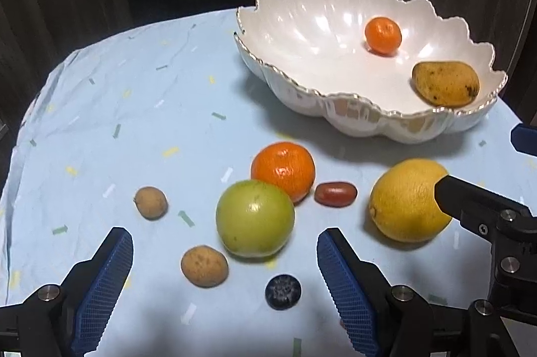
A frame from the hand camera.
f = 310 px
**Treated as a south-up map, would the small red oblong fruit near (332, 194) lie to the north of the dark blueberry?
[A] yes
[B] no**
[B]

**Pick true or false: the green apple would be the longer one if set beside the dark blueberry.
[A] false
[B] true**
[B]

